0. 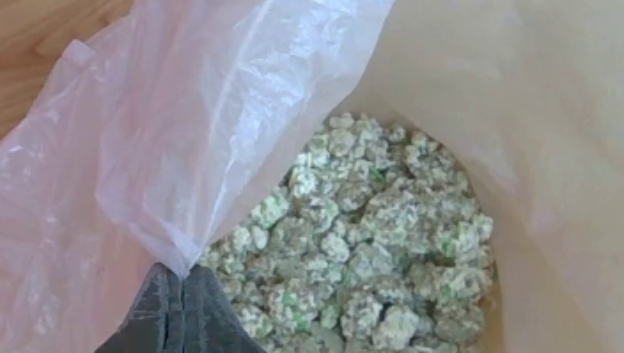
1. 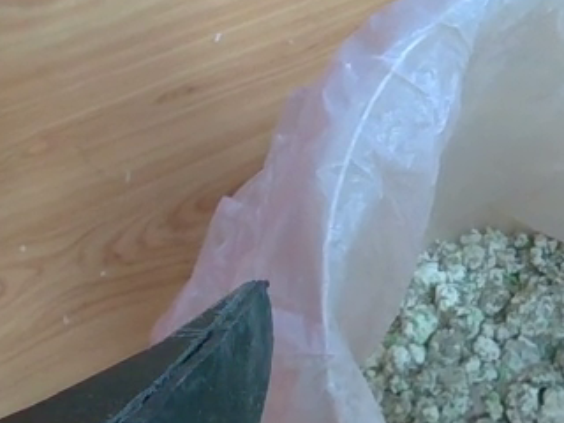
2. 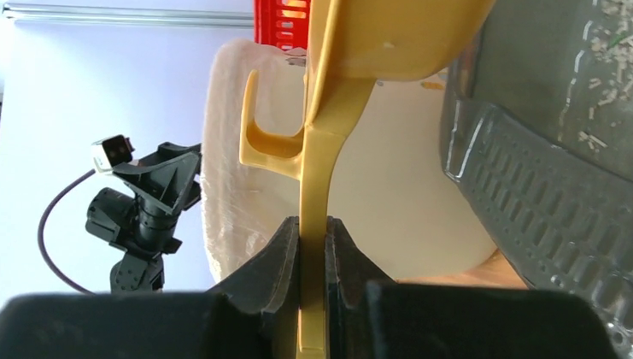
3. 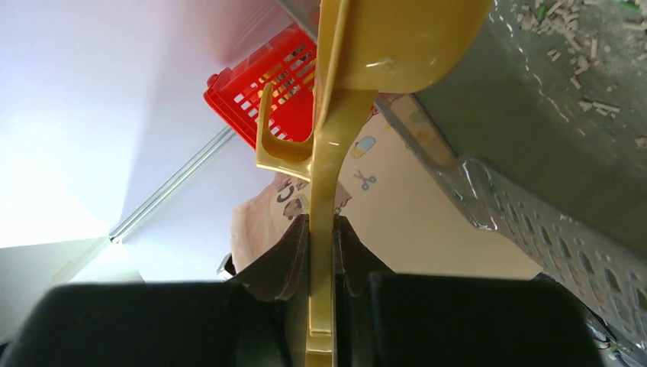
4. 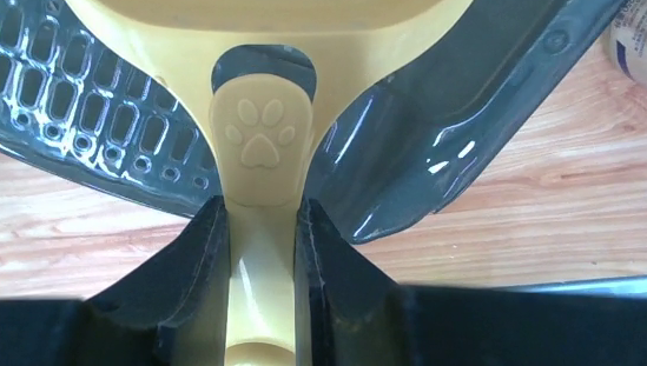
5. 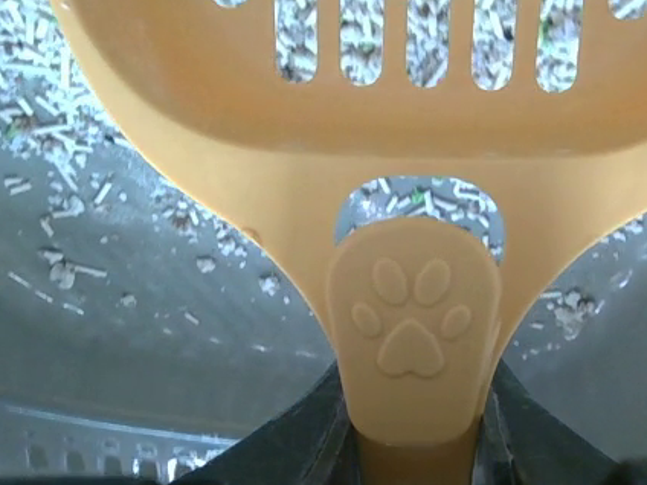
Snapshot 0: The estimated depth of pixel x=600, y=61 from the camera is 289mm.
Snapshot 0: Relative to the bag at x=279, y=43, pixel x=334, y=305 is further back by 219mm.
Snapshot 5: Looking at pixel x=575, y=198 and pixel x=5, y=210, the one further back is pixel x=5, y=210.
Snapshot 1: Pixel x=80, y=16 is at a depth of 464mm.
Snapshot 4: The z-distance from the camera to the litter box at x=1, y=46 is 140mm.
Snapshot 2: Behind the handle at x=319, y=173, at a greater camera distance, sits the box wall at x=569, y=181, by 45mm.
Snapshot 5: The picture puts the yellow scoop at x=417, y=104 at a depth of 95mm.
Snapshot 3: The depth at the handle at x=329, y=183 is 107mm.
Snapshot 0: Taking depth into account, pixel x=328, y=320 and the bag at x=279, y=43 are 237mm apart.
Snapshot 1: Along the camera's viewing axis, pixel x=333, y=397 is 181mm out.
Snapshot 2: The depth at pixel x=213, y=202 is 254mm.
